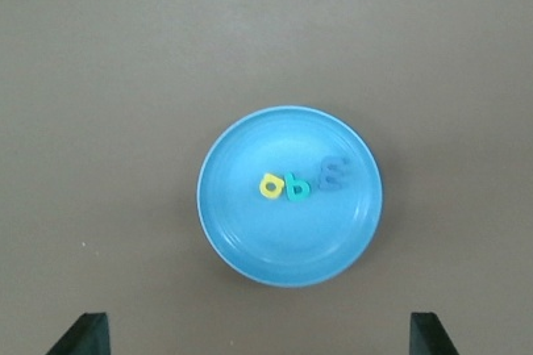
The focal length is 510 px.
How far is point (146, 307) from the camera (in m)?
0.580
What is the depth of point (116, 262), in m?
0.574
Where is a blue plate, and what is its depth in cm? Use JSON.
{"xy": [291, 188], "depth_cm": 55.9}
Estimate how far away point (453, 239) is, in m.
0.580
